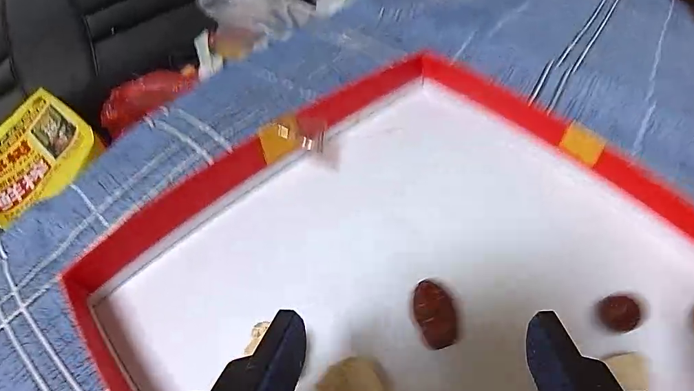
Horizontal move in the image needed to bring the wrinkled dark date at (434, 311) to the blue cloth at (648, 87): right.
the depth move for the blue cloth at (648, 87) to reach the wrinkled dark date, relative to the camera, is closer
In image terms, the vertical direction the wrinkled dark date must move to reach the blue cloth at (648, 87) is up.
